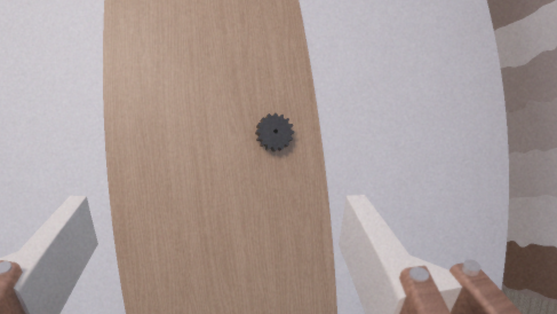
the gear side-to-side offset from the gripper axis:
right: 5.5 cm
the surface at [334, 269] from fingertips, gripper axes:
right: 12.9 cm, then down: 22.9 cm, then forward: 23.8 cm
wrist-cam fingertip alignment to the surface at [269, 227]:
right: 4.4 cm, then down: 17.4 cm
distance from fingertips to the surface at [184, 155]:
31.0 cm
